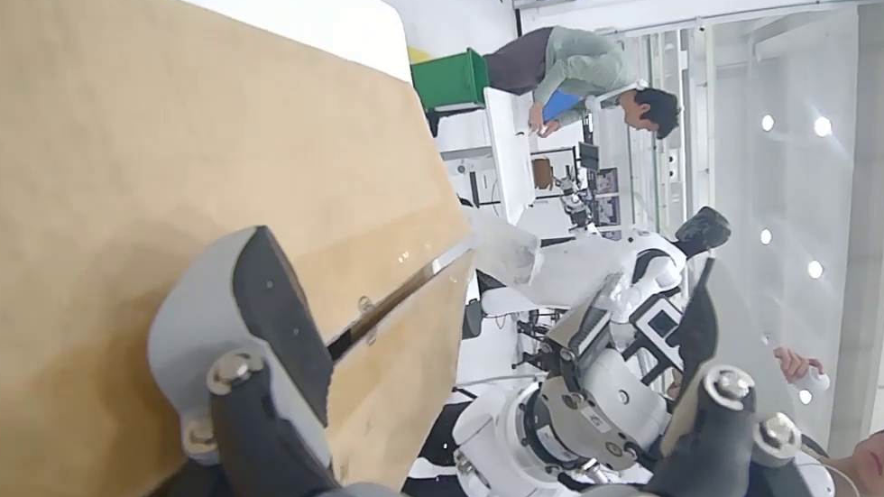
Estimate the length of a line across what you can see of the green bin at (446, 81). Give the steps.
True size ≈ 21.9 cm
Opposite edges: (445, 57), (457, 104)
Size in pixels = √((457 − 445)² + (104 − 57)²) = 49 px
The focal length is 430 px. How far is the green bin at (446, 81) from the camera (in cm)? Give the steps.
Distance from the camera = focal length × true size / size in pixels = 430 × 21.9 / 49 = 192.2 cm
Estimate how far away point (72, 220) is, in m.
0.085
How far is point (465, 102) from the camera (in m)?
1.991
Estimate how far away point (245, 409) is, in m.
0.072
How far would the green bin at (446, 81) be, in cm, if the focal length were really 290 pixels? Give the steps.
Distance from the camera = focal length × true size / size in pixels = 290 × 21.9 / 49 = 129.6 cm
